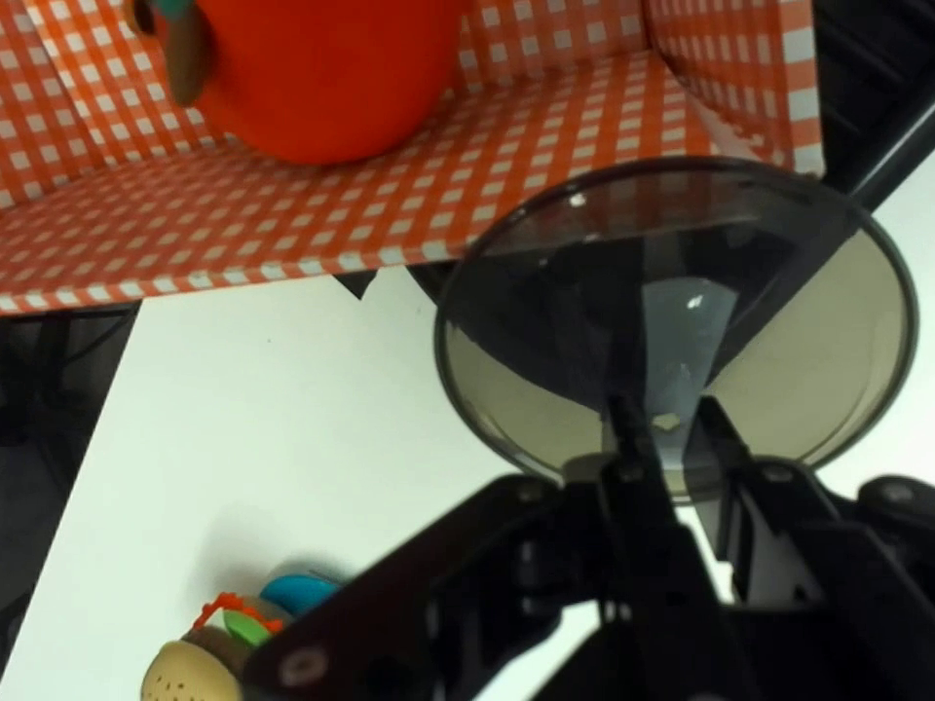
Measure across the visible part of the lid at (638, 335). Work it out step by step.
Real size ≈ 11.1 cm
Endpoints: (443, 384), (904, 270)
Apparent size = sqrt((904 - 443)^2 + (384 - 270)^2) = 475 px
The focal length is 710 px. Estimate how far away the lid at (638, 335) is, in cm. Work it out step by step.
Distance from the camera = focal length * real size / apparent size = 710 * 11.1 / 475 = 16.6 cm
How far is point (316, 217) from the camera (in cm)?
19.9
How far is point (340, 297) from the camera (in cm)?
31.9
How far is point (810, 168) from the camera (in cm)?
15.9
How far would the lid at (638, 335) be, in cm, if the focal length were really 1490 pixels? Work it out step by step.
Distance from the camera = focal length * real size / apparent size = 1490 * 11.1 / 475 = 34.8 cm
